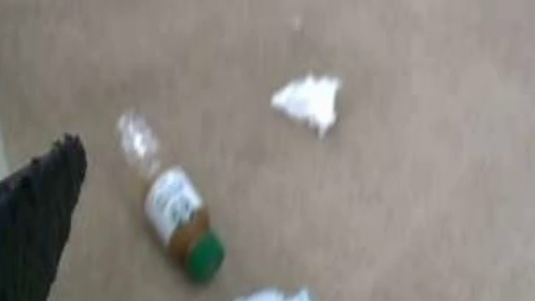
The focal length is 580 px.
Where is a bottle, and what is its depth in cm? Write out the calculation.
Position in the image: (173, 204)
Edges: (121, 117), (214, 275)
Size in the image = √((214 − 121)² + (275 − 117)²) = 183 px
Real size ≈ 20.3 cm
Depth = focal length × real size ÷ size in the image = 580 × 20.3 ÷ 183 = 64.3 cm
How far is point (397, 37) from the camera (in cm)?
99.0
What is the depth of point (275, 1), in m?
0.943
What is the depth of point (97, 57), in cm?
75.0
